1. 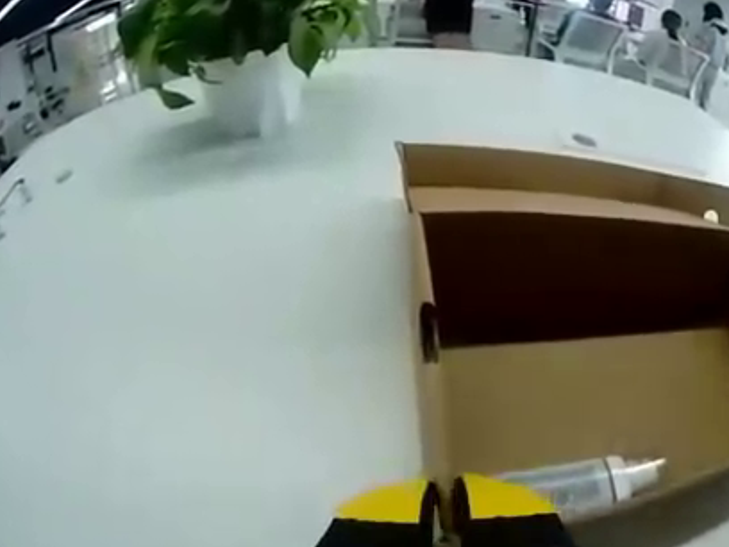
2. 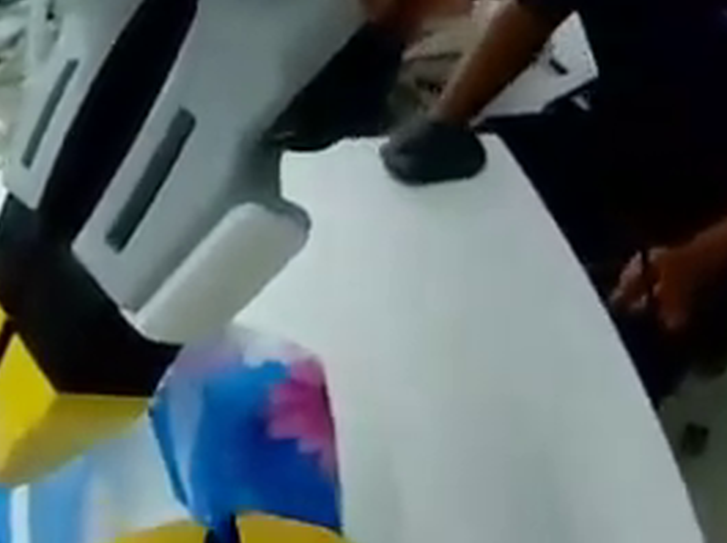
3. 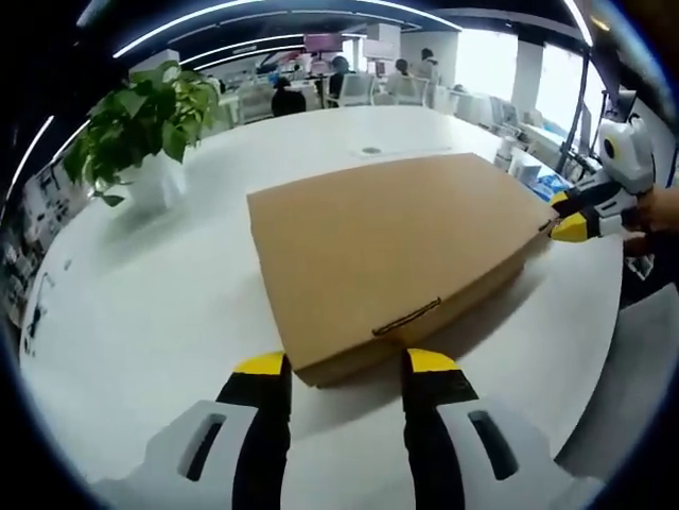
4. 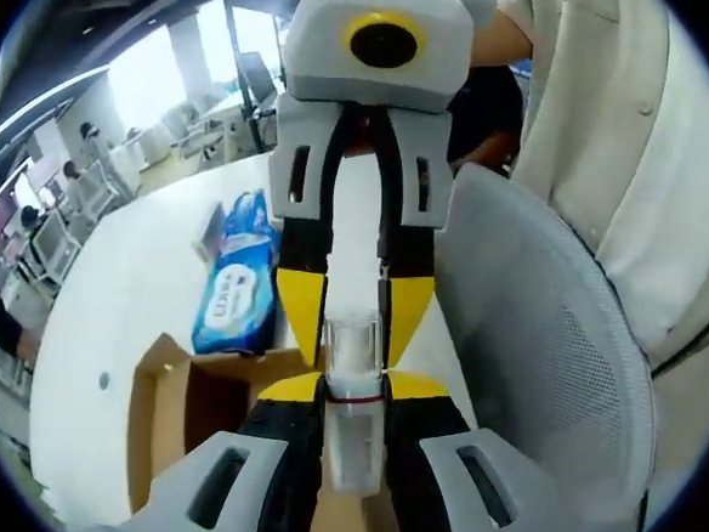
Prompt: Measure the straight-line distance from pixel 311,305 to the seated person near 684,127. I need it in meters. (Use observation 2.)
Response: roughly 0.614 m

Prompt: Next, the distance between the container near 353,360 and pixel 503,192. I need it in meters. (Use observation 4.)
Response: roughly 0.253 m

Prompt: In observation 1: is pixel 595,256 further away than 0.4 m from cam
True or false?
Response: false

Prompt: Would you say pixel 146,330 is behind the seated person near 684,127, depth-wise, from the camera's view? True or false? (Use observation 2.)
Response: false

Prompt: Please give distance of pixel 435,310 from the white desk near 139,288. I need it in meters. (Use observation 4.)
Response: roughly 0.572 m

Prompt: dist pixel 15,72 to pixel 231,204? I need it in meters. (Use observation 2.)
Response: roughly 2.743 m

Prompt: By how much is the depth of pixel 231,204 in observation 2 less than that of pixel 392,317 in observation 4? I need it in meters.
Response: 0.024 m

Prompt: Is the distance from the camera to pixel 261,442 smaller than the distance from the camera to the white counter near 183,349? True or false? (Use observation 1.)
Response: true

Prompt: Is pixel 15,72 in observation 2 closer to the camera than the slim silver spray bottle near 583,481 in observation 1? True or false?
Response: false

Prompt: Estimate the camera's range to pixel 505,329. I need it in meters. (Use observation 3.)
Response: roughly 0.179 m

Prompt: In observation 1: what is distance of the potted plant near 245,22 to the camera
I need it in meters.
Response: roughly 0.352 m

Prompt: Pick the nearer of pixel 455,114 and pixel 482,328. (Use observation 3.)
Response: pixel 482,328

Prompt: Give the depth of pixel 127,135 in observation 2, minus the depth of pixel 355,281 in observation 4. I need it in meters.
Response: -0.251 m

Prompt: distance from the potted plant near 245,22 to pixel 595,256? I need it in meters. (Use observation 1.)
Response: roughly 0.430 m

